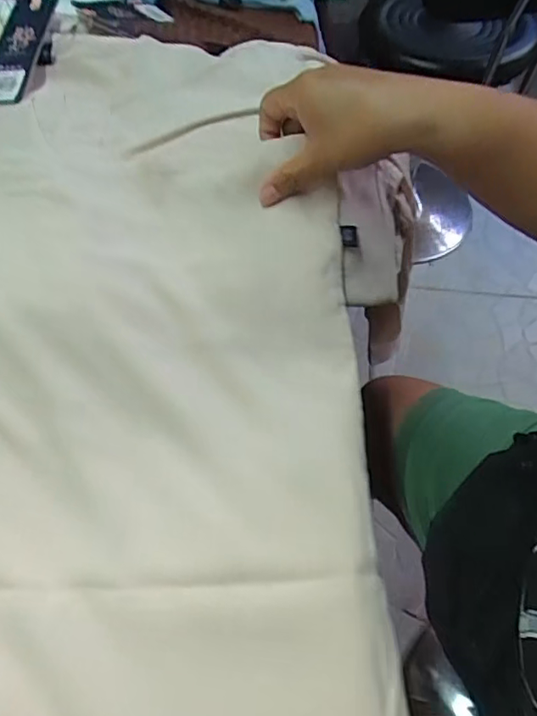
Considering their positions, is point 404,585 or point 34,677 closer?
point 34,677

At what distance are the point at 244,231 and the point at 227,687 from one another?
0.284 metres

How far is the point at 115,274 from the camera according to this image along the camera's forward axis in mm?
359

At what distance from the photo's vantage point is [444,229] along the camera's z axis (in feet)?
4.618

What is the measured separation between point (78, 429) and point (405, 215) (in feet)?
1.021

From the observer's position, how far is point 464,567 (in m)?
0.345

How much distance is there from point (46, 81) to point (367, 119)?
12.21 inches

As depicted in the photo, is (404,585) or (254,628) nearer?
(254,628)

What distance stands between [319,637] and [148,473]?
5.27 inches

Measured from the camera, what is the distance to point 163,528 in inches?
12.05

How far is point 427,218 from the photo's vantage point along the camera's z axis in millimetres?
1390

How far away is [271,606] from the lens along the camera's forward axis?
11.30 inches

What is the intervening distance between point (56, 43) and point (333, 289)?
1.132 ft

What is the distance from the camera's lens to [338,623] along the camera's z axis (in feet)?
0.931

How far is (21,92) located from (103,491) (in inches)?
13.58

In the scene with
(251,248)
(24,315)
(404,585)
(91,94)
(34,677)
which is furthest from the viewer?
(404,585)

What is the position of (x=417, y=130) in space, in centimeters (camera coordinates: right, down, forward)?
(8.7, -13.2, 31.2)

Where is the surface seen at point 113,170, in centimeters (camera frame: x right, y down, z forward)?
(-11.9, -14.4, 40.3)

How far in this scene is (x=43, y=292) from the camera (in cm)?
34.3

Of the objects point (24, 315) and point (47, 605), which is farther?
point (24, 315)

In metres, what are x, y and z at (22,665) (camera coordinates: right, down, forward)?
(-0.130, 0.162, 0.271)

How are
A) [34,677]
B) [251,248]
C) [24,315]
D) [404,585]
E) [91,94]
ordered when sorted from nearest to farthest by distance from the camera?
[34,677], [24,315], [251,248], [91,94], [404,585]

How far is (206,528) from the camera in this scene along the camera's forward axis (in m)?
0.306
